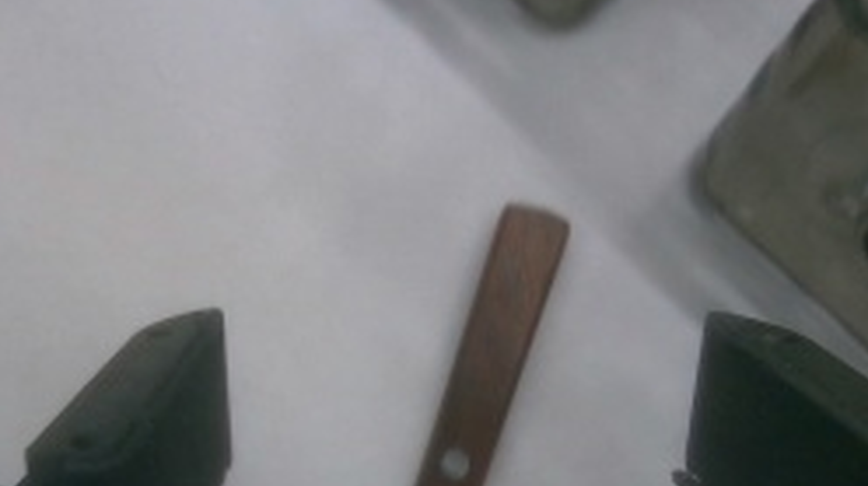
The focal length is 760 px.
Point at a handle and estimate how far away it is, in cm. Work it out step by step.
Pixel: (477, 375)
Edge pixels: (443, 409), (499, 428)
Apparent size = √((499 - 443)² + (428 - 409)²) = 59 px
Physical size ≈ 1.3 cm
Distance from the camera = focal length × physical size / apparent size = 760 × 1.3 / 59 = 16.7 cm
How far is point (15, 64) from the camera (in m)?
0.200
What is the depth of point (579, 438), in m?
0.174
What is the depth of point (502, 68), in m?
0.192
